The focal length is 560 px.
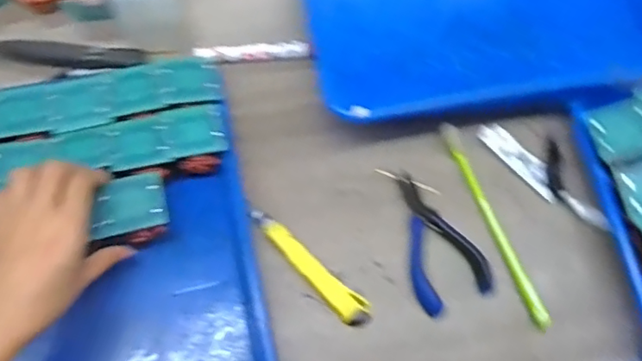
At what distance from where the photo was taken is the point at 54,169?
0.404m

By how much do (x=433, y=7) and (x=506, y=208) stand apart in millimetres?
209

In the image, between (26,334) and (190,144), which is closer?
(26,334)

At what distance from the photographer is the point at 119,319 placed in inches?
18.06

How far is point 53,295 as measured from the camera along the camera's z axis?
0.373 metres

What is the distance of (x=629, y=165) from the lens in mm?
473

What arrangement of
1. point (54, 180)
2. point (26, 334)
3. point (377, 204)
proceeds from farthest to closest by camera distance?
point (377, 204) → point (54, 180) → point (26, 334)

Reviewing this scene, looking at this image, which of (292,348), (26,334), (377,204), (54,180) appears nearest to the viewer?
(26,334)

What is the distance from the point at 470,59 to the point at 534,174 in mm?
124

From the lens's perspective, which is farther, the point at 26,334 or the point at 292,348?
the point at 292,348

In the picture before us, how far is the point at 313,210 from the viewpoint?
1.658 feet

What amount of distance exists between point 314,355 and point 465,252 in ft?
0.505

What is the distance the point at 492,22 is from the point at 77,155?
39.9 centimetres

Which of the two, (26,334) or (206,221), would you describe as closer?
(26,334)

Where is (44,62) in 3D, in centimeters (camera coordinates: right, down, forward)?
(-26.4, -11.2, 53.5)

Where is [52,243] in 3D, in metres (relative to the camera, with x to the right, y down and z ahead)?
(-0.180, 0.043, 0.377)

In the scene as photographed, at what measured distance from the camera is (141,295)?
0.465 metres

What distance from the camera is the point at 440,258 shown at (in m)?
0.479

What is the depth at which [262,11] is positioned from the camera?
2.014 feet

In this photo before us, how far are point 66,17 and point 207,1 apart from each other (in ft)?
0.468

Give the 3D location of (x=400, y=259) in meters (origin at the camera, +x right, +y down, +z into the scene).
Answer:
(0.069, 0.068, 0.484)

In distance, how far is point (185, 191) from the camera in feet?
1.569

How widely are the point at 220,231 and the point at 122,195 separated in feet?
0.278
